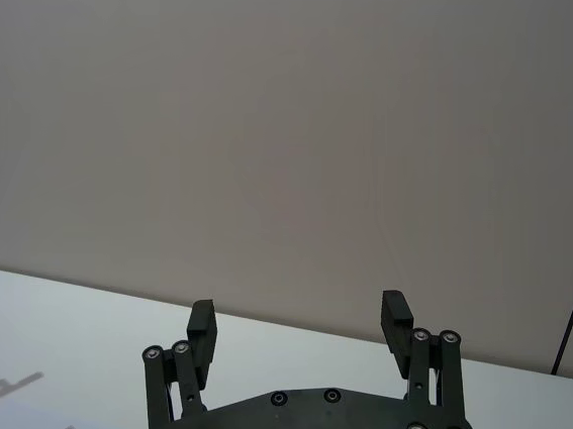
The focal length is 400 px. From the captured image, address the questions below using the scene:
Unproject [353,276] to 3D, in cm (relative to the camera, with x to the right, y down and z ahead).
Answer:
(7.3, 6.7, 43.7)

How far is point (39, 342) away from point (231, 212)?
26.0cm

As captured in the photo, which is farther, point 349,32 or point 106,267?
point 106,267

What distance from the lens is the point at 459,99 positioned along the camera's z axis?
32.8 cm

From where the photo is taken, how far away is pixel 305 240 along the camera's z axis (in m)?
0.434

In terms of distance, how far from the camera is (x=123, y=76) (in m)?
0.406

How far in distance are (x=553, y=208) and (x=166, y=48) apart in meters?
0.385

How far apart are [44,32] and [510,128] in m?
0.463

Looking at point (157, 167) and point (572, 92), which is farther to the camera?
point (157, 167)

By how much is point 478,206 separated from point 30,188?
529mm

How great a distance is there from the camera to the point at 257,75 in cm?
36.8

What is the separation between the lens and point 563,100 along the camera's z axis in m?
0.307

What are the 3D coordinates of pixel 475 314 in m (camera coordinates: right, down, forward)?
(0.197, 0.104, 0.415)

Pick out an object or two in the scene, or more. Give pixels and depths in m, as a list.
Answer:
- bare grey wall (269, 115): 0.382 m

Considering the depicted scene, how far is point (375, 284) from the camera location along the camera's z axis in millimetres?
433

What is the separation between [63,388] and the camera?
1.280 ft

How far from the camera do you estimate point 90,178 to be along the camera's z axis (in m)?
0.477

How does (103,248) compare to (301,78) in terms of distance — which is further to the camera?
(103,248)
